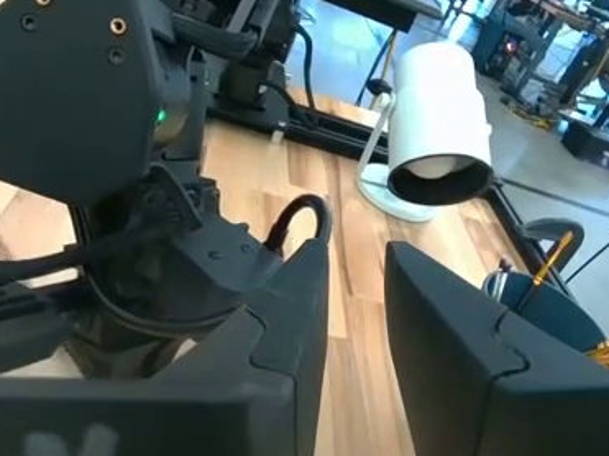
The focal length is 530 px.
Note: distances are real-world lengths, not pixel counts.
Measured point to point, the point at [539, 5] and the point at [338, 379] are 452.1cm apart.
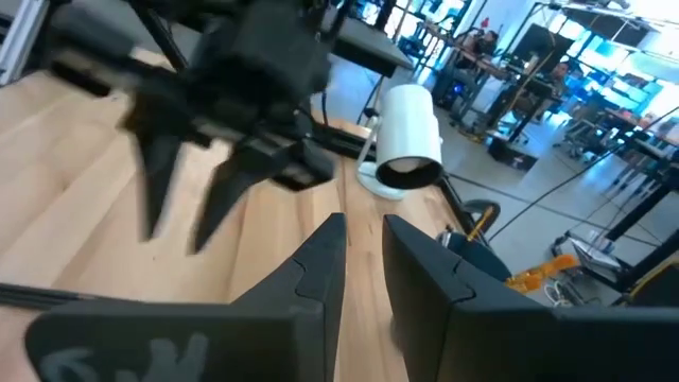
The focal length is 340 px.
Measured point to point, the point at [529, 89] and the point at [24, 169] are 432.1cm apart.
